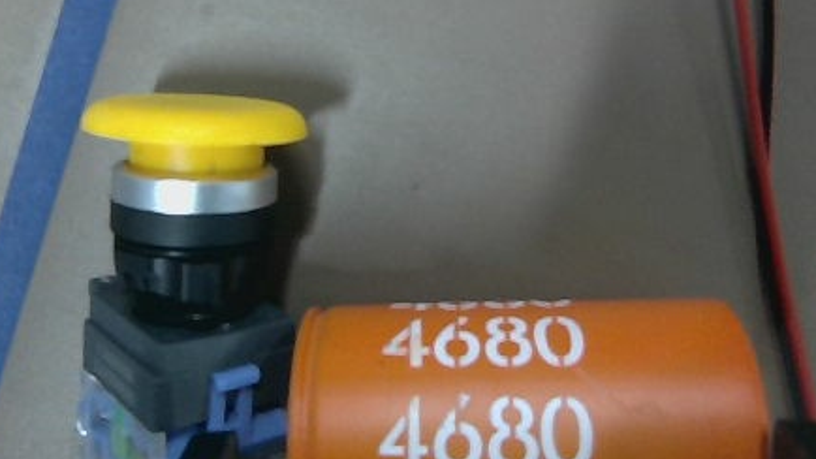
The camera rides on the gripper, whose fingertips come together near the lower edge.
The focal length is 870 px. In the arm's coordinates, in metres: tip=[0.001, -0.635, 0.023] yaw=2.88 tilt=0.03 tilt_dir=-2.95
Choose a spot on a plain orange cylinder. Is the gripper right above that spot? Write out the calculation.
Plain orange cylinder: at (465, 431)
Where the gripper would land: (497, 446)
Gap right in the image ≈ -0.007 m
Gap up in the image ≈ 0.010 m
Image right, in the arm's axes = (cos(yaw), sin(yaw)) = (cos(2.88), sin(2.88)) = (-0.966, 0.259)
Image up, in the arm's axes = (-sin(yaw), cos(yaw)) = (-0.259, -0.966)
Move = gap right * image right + gap up * image up = -0.007 * (-0.966, 0.259) + 0.010 * (-0.259, -0.966) = (0.004, -0.011) m
Goal = tip + move = (0.001, -0.635) + (0.004, -0.011) = (0.005, -0.646) m
Distance to move = sqrt(0.004^2 + (-0.011)^2) = 0.012 m
Lined up (within 0.02 m)? 0.012 < 0.02, so yes
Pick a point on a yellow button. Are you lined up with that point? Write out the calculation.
Yellow button: at (181, 134)
Where the gripper would land: (497, 446)
Gap right in the image ≈ -0.052 m
Gap up in the image ≈ 0.060 m
Image right, in the arm's axes = (cos(yaw), sin(yaw)) = (cos(2.88), sin(2.88)) = (-0.966, 0.259)
Image up, in the arm's axes = (-sin(yaw), cos(yaw)) = (-0.259, -0.966)
Move = gap right * image right + gap up * image up = -0.052 * (-0.966, 0.259) + 0.060 * (-0.259, -0.966) = (0.035, -0.071) m
Goal = tip + move = (0.001, -0.635) + (0.035, -0.071) = (0.036, -0.706) m
Distance to move = sqrt(0.035^2 + (-0.071)^2) = 0.079 m
Lined up (within 0.02 m)? 0.079 >= 0.02, so no
